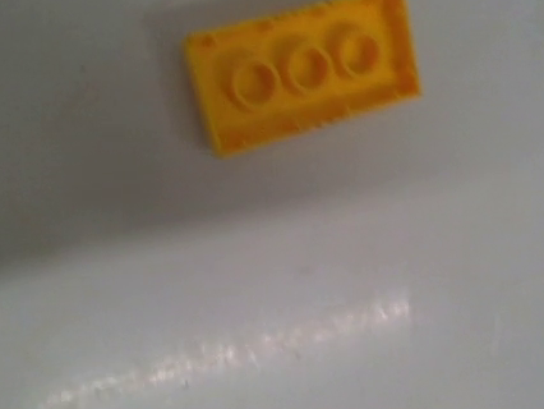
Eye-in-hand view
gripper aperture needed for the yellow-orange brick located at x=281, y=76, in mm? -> roughly 30 mm
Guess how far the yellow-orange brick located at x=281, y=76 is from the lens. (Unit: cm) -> roughly 13.7 cm
